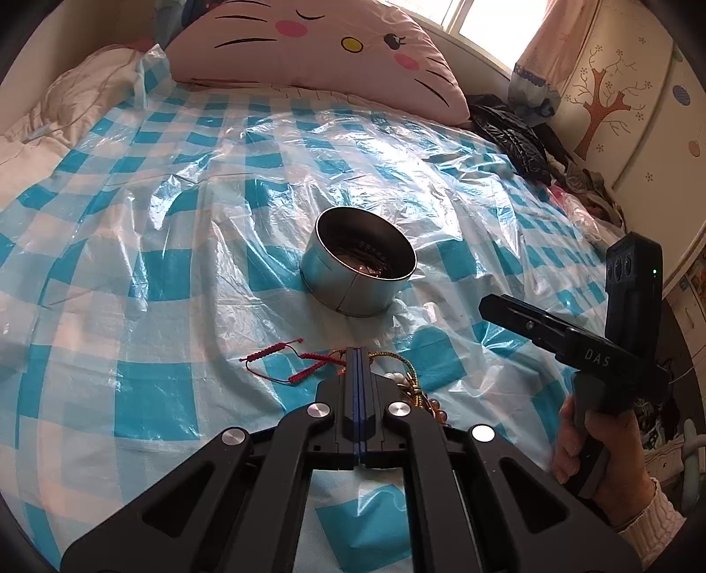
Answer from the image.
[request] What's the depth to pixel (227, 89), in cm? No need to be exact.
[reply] Estimated at 56 cm.
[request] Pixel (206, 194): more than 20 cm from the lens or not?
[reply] Yes.
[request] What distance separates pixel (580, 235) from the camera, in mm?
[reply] 642 mm.
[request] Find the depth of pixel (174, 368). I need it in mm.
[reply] Roughly 149 mm.
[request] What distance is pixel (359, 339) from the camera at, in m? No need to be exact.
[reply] The depth is 0.22 m.
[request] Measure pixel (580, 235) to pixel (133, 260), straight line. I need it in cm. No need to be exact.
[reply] Somewhere around 106 cm.
